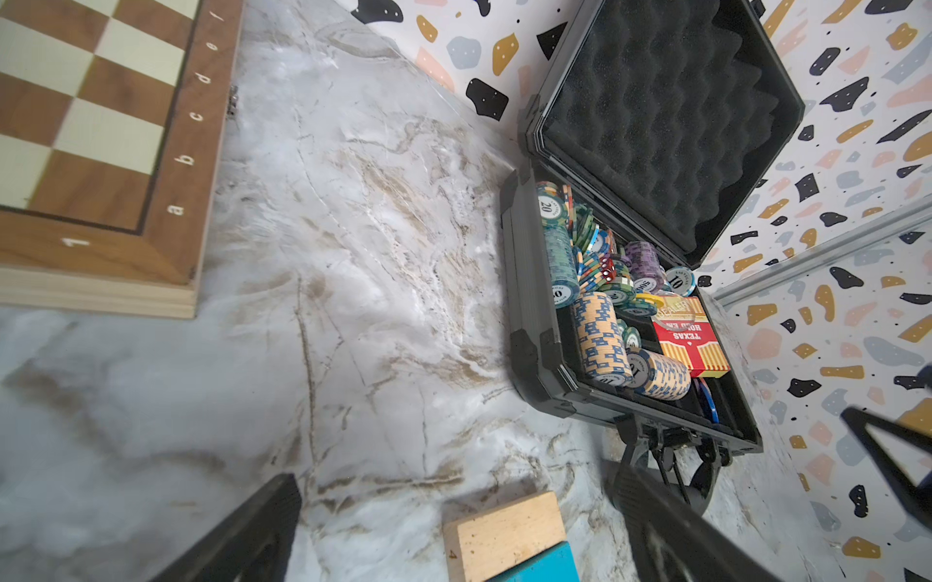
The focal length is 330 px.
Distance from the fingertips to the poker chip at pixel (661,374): 0.255 metres.
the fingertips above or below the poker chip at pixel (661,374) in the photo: Below.
